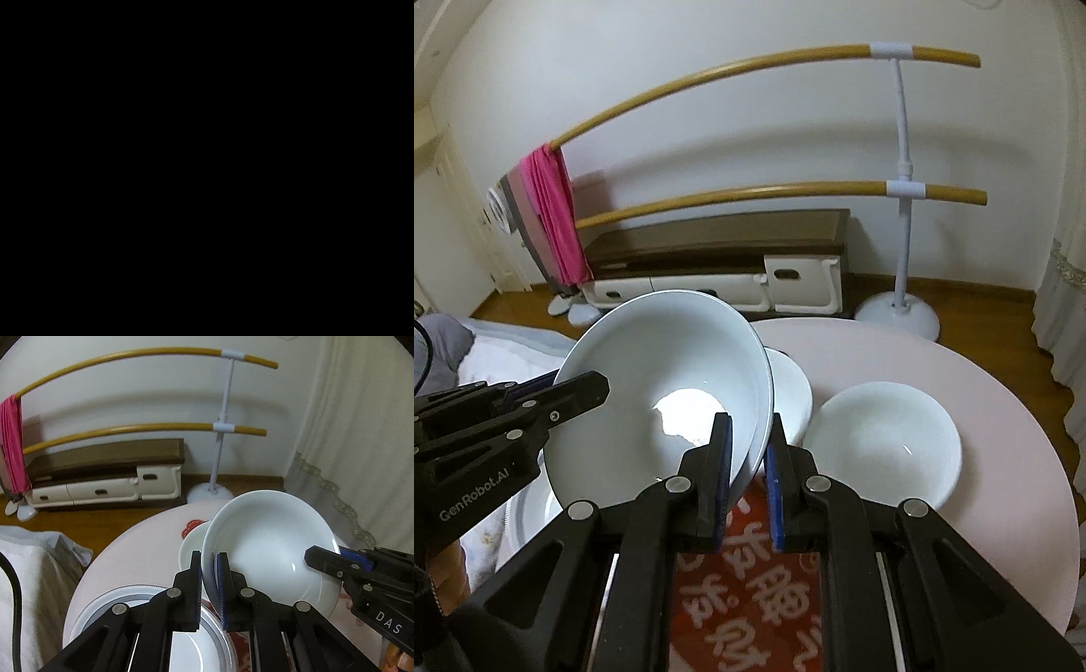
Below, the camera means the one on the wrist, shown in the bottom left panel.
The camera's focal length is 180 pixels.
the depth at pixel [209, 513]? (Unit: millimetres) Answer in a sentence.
From the lens, pixel [209, 513] is about 439 mm away.
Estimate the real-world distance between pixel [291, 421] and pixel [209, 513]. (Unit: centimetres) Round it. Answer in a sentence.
The direct distance between pixel [291, 421] and pixel [209, 513] works out to 178 cm.
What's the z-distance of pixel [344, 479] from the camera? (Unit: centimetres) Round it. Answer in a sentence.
Measured from the camera, pixel [344, 479] is 119 cm away.
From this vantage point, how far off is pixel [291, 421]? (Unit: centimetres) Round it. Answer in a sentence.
Pixel [291, 421] appears at a camera distance of 168 cm.
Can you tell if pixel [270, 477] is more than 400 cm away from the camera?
No.
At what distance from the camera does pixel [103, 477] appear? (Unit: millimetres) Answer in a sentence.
The depth of pixel [103, 477] is 1411 mm.
